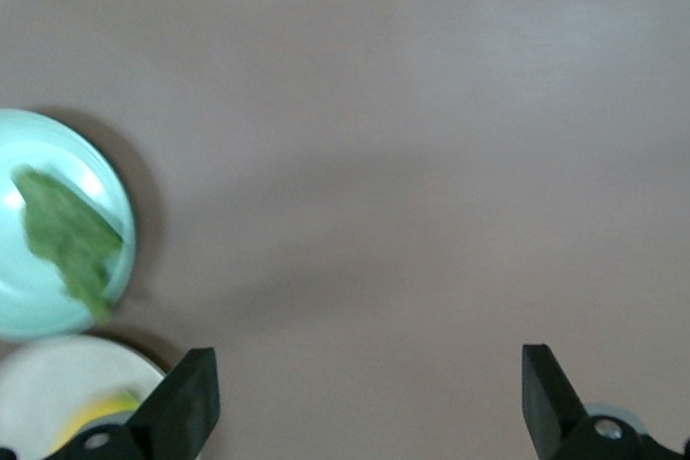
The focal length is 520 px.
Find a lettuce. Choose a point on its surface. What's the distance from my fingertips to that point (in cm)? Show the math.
Where the fingertips would meet: pixel (371, 353), depth ~ 16.4 cm
Lettuce: pixel (68, 234), depth ~ 44.9 cm
Forward = object depth - fingertip depth = 44.9 - 16.4 = 28.5 cm
Right of the fingertips ~ -28.4 cm
Down from the fingertips ~ 0.1 cm
Distance = sqrt(forward**2 + right**2 + down**2) = sqrt(28.5**2 + (-28.4)**2 + 0.1**2) = 40.2 cm
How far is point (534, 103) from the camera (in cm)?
45.6
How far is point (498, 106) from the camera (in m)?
0.457
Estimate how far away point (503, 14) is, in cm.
44.5
